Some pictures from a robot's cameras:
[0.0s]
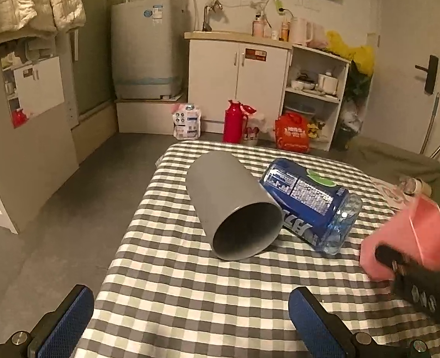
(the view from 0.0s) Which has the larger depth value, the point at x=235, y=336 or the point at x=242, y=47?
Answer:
the point at x=242, y=47
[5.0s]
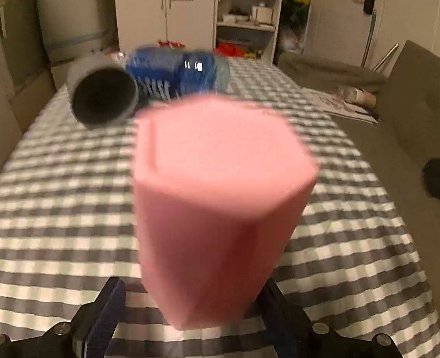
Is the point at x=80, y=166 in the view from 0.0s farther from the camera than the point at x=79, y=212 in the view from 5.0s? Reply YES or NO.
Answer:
YES
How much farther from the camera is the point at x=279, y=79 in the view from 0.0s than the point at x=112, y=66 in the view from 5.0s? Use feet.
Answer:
4.6 ft
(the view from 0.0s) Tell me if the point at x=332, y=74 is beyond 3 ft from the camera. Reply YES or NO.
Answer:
YES
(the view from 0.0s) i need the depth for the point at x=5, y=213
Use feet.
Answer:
~2.3 ft
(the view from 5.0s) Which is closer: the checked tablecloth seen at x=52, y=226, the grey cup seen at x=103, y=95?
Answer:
the checked tablecloth
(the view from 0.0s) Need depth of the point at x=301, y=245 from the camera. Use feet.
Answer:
~0.8 ft
